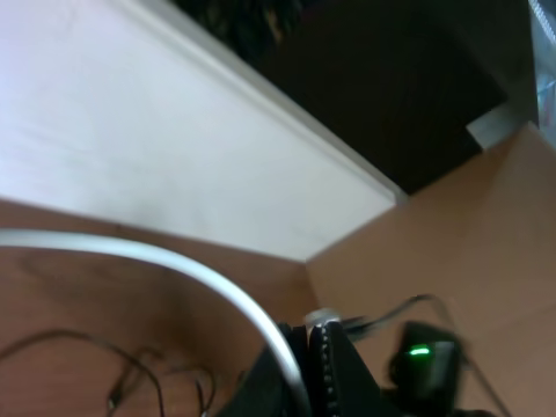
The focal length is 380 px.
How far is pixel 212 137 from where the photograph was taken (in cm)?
62.6

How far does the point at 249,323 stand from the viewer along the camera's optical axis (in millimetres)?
864

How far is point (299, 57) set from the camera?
0.654m

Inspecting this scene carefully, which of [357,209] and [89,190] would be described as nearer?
[89,190]

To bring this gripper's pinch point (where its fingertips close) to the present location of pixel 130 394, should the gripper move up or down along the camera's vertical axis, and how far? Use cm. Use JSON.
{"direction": "down", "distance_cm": 24.0}

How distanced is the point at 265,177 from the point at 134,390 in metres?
0.431

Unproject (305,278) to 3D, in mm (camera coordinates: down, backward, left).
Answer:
(221, -1186, -88)

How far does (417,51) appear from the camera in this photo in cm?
71.7

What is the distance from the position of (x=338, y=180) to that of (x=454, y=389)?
588mm

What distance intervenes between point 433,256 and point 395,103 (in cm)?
43.3

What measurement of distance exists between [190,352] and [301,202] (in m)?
0.407

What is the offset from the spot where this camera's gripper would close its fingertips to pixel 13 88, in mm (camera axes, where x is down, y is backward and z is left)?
(-172, -361, 311)

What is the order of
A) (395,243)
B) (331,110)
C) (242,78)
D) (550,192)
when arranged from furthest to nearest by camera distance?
(395,243), (550,192), (331,110), (242,78)

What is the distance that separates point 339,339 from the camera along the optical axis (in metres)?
0.080

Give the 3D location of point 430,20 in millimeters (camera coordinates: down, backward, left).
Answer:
(-346, -668, -280)

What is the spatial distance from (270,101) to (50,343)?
0.469 m

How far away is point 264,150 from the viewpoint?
699 mm

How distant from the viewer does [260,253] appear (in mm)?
1059

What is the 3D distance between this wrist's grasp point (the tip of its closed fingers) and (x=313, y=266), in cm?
113.0

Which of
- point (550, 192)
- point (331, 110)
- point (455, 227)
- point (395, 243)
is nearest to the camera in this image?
point (331, 110)

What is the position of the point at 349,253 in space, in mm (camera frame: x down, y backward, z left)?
(137, -1145, -220)

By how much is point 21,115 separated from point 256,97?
1.008 ft

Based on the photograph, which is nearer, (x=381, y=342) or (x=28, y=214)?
(x=28, y=214)

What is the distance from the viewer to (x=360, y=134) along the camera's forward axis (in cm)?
85.8

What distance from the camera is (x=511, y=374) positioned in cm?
82.5

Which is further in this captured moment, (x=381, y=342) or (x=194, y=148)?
(x=381, y=342)

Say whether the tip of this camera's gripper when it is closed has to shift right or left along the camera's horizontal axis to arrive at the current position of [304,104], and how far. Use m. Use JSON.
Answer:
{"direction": "right", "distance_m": 0.045}
